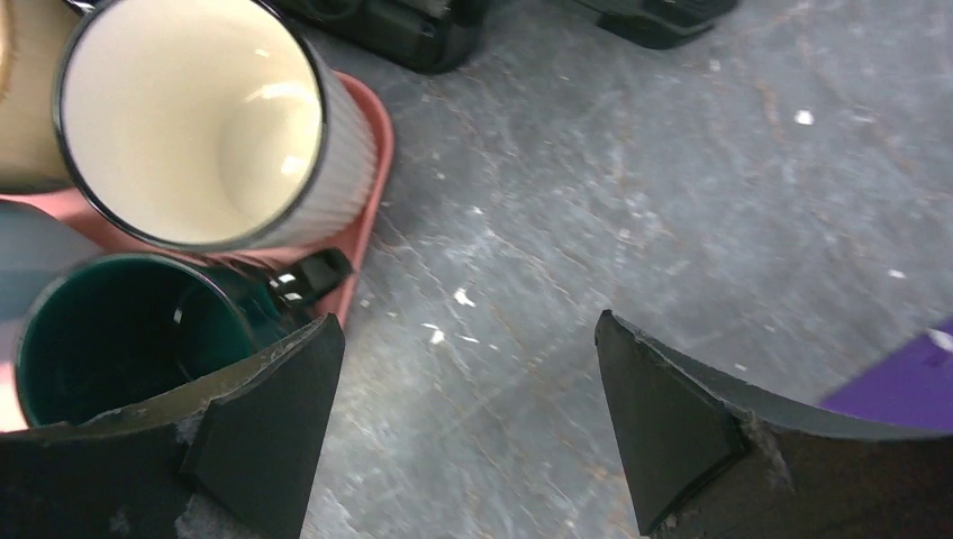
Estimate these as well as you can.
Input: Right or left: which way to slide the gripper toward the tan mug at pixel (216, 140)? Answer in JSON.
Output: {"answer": "left"}
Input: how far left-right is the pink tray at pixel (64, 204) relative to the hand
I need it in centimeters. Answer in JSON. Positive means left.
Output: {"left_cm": 21}
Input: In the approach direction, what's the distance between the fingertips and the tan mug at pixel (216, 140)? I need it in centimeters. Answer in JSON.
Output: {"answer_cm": 12}
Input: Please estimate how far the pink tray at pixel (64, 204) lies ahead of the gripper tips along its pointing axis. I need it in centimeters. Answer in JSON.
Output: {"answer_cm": 10}
